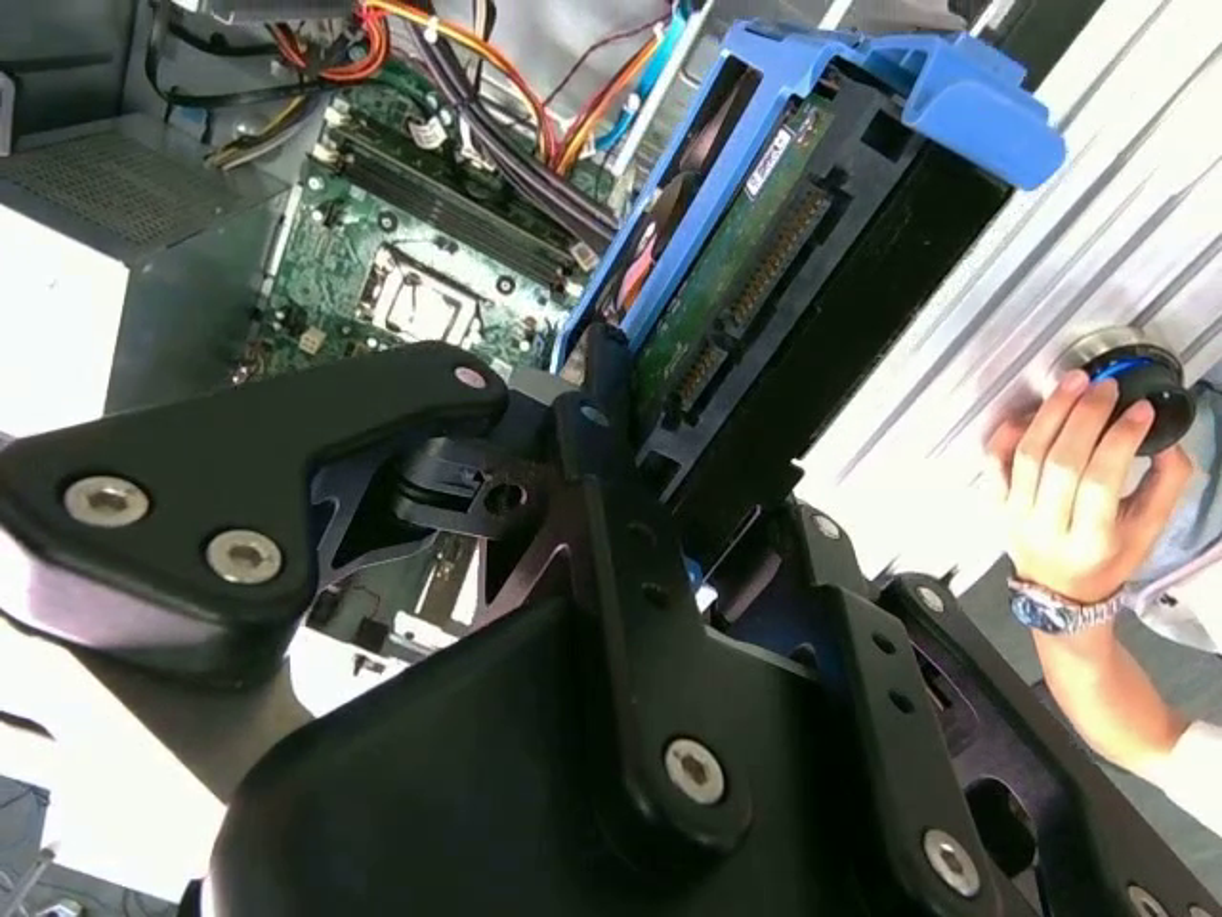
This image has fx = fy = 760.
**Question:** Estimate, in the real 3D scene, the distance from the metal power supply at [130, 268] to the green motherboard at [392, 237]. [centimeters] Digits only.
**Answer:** 15.4

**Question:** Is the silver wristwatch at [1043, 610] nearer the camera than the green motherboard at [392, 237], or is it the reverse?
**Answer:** green motherboard

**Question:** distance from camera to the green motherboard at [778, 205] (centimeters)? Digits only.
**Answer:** 11.1

